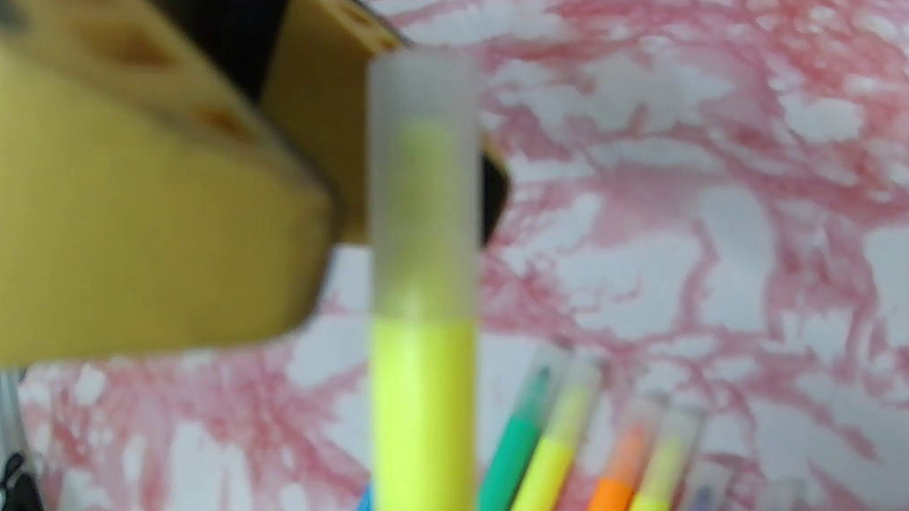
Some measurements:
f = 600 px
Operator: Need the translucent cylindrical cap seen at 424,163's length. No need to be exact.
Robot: 0.03 meters
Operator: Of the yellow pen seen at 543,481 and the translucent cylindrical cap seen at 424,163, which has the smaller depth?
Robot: The translucent cylindrical cap
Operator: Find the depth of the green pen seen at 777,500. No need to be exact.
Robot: 0.18 meters
